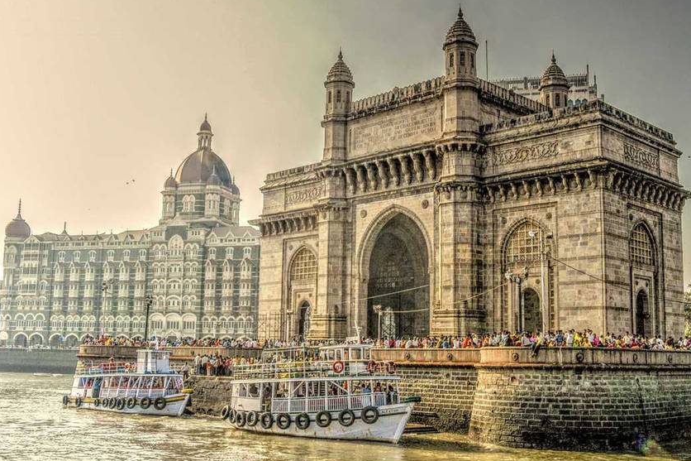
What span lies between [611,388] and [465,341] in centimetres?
747

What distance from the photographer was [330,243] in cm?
4529

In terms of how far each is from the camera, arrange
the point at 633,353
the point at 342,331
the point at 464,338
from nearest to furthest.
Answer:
the point at 633,353 < the point at 464,338 < the point at 342,331

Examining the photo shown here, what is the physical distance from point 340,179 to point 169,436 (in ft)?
60.4

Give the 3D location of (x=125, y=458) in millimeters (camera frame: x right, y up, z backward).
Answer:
(-7425, -7691, -27402)

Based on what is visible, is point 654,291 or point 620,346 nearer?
point 620,346

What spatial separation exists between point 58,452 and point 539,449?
16861mm

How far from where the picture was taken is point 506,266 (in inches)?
1522

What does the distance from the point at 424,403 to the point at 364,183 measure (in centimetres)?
1507

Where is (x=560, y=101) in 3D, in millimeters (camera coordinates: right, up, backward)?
(12064, 7224, -45331)

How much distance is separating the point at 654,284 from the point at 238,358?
2126 centimetres

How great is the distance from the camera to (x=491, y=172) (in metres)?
39.4

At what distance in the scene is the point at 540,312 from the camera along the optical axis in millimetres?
37699

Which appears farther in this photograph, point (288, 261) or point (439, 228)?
point (288, 261)

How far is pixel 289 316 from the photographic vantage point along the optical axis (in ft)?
166

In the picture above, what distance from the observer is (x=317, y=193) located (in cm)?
4962

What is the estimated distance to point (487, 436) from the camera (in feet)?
95.4

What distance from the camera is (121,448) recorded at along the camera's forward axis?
97.9 feet

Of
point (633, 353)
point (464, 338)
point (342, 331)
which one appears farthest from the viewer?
point (342, 331)

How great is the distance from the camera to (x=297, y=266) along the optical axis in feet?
168

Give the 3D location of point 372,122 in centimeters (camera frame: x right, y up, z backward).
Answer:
(149, 599, -4488)

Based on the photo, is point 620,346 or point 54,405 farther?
point 54,405

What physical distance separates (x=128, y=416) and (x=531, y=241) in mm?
21935
